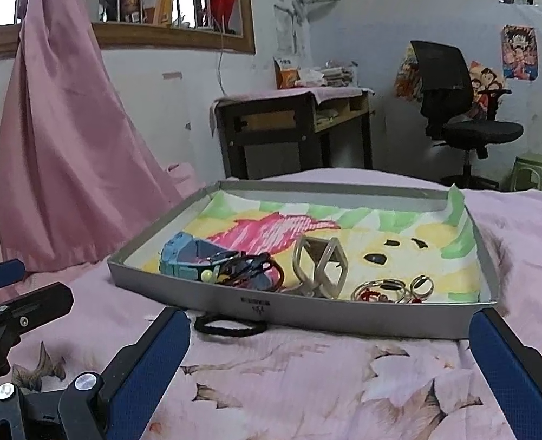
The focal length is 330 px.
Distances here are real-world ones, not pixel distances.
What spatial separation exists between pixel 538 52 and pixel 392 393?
229.9 cm

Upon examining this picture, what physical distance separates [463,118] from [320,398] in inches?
82.24

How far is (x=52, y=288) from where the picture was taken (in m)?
0.155

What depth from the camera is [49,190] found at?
1.822 feet

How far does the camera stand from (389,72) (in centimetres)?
191.1

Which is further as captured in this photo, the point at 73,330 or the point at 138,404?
the point at 73,330

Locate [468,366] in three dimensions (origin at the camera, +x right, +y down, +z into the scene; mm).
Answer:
(123, 96, 171)

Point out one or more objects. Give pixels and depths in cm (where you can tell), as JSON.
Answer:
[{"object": "grey tray", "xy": [340, 320], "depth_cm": 22.9}, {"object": "black hair tie", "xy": [230, 327]}, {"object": "pink floral cover", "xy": [324, 419], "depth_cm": 16.9}, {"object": "blue watch", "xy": [186, 260], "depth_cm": 31.7}]

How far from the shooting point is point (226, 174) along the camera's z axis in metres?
1.314

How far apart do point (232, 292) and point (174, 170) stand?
75.8cm

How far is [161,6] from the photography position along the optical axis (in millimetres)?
902

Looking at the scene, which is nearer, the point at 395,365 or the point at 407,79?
the point at 395,365

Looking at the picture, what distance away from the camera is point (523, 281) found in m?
0.239

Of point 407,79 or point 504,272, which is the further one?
point 407,79

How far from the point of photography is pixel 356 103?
5.920ft

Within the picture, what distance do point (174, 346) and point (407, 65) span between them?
2209mm

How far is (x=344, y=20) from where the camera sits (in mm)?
1903

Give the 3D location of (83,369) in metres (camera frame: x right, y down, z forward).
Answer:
(-0.130, 0.098, 0.181)
